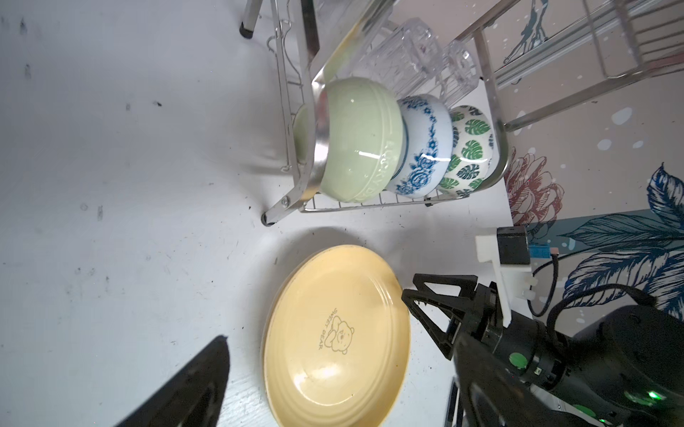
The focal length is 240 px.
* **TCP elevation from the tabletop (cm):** 19.2
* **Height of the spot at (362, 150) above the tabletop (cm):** 14.0
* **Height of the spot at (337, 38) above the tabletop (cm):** 18.3
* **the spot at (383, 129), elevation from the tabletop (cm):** 15.0
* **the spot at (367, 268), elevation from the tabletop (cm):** 2.5
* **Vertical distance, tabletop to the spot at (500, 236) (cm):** 16.7
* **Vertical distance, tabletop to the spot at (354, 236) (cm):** 0.0
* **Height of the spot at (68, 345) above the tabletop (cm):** 0.0
